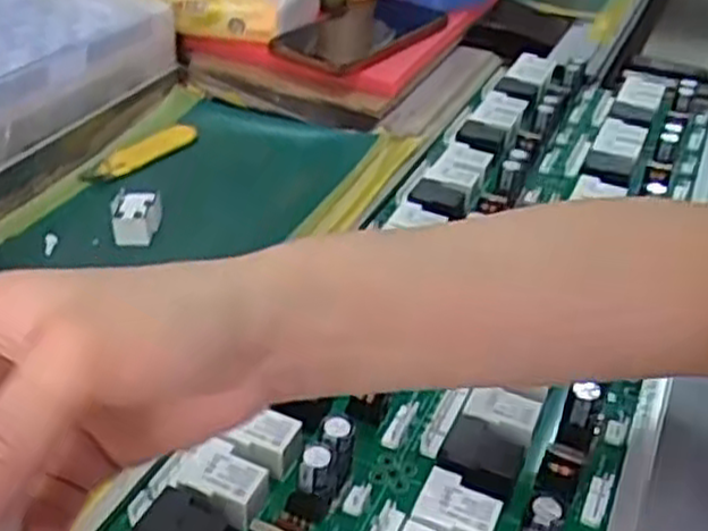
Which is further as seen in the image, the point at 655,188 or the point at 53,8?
the point at 53,8

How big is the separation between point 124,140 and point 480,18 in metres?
0.508

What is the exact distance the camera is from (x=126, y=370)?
8.08 inches

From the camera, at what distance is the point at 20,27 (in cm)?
58.0

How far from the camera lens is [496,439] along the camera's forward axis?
0.361 metres

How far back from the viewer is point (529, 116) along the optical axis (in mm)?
634

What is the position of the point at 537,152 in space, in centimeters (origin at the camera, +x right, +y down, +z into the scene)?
(13.3, -8.2, 61.4)

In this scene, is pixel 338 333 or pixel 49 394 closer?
pixel 49 394

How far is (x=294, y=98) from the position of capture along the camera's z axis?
0.672m

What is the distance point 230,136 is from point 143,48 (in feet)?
0.391

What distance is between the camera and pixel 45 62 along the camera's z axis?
532 mm

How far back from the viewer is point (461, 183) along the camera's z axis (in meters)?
0.553

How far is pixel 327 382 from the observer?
0.266m

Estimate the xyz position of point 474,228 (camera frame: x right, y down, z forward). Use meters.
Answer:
(0.042, -0.013, 0.294)

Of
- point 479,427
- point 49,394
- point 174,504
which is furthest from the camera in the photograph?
point 479,427

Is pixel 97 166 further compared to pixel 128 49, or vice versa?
pixel 128 49

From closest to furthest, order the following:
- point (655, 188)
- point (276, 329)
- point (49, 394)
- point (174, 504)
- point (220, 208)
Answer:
point (49, 394), point (276, 329), point (174, 504), point (655, 188), point (220, 208)

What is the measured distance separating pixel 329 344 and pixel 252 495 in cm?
10.9

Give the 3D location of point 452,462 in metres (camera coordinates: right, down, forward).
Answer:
(0.041, 0.082, 0.351)

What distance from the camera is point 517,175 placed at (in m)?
0.561

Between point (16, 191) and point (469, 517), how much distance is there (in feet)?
1.164

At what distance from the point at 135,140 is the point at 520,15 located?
0.474 m

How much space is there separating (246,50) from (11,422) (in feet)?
1.780
